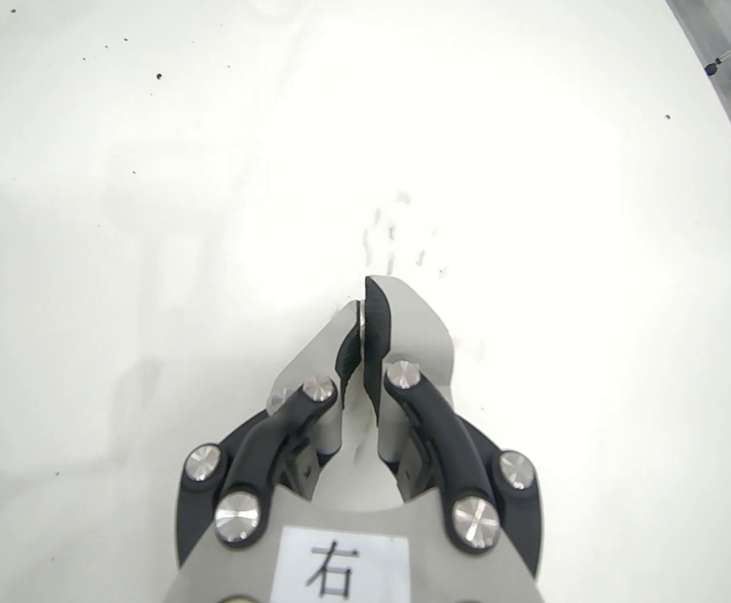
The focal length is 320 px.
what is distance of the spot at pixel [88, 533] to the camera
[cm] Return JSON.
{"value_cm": 10.2}
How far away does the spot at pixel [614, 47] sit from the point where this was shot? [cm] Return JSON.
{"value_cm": 23.7}
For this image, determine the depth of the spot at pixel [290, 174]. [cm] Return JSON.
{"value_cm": 14.9}
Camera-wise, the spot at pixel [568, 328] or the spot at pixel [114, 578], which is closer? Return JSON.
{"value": "spot at pixel [114, 578]"}
